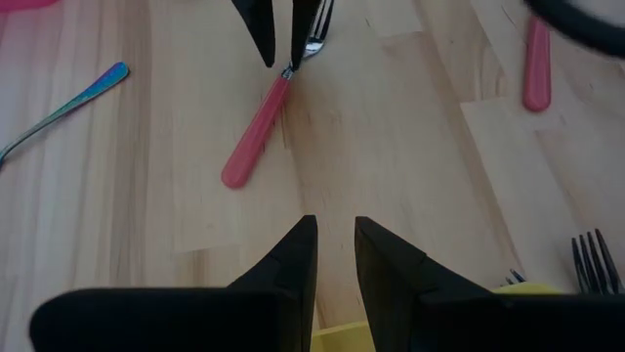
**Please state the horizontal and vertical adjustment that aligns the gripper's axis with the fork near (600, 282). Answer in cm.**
17.1 right; 7.4 down

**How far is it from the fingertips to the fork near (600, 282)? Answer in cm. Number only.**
19.8

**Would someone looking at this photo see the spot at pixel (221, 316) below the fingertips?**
yes

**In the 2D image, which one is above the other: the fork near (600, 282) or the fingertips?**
the fingertips

